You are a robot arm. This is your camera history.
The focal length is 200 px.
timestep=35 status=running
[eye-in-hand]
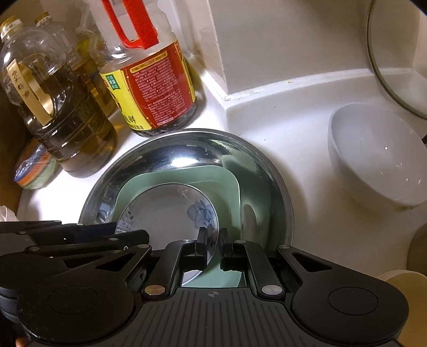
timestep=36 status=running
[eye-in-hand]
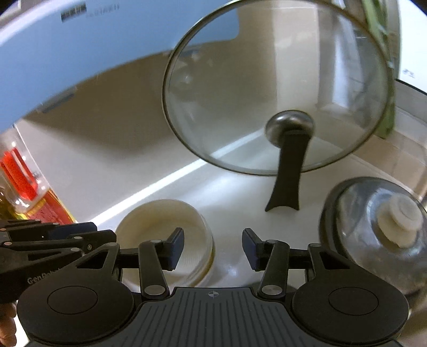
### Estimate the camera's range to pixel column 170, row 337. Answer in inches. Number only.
1.4

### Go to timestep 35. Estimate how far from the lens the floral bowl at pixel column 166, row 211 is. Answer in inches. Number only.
7.0

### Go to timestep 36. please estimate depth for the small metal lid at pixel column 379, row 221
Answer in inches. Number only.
6.3

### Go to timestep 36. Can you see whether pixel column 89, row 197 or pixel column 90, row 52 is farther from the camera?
pixel column 89, row 197

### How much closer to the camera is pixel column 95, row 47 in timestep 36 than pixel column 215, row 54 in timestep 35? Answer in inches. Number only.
2.2

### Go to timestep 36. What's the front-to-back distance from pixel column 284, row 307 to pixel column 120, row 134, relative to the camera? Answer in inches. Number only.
8.3

